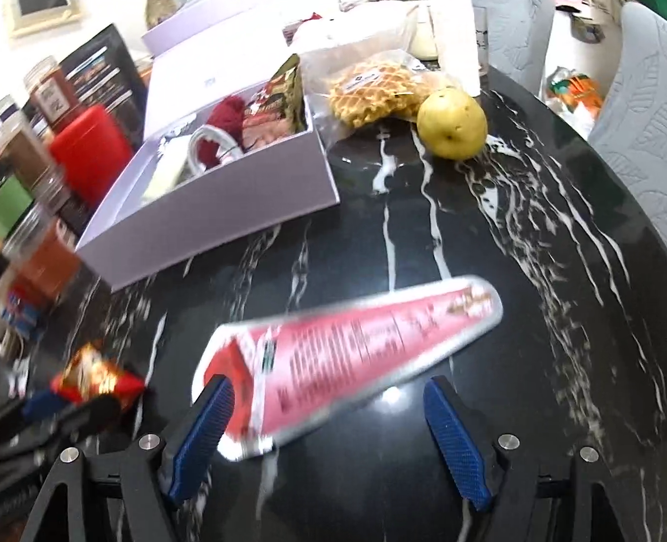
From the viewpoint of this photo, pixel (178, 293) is 20.2 cm away.
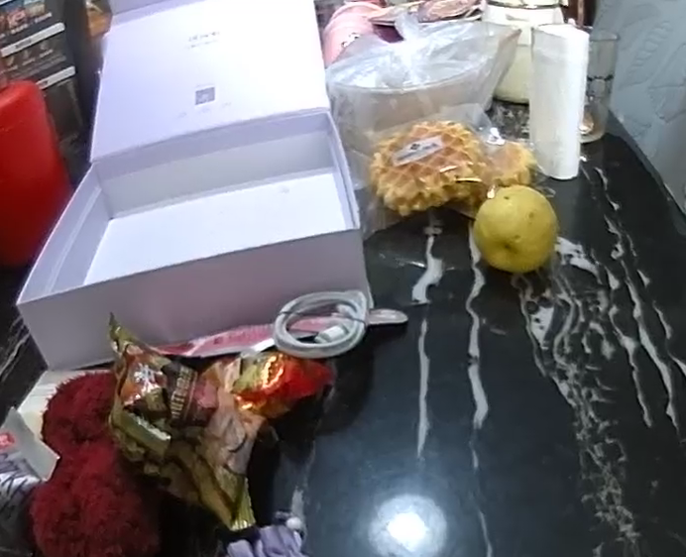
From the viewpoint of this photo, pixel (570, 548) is 22.7 cm away.
